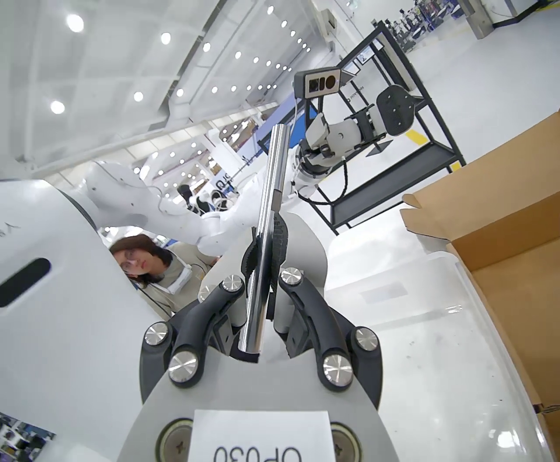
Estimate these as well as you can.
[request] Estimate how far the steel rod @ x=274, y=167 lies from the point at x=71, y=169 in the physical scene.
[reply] Approximately 5.0 m.
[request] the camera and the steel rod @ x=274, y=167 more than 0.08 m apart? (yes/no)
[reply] Yes.
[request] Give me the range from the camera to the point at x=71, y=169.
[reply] Approximately 3.6 m.
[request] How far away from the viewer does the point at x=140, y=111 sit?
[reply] Approximately 4.0 m.
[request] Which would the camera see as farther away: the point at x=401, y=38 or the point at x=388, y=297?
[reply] The point at x=401, y=38.
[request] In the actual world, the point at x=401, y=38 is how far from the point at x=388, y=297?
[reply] Approximately 5.6 m.
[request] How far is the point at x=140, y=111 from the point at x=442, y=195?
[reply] Approximately 5.0 m.
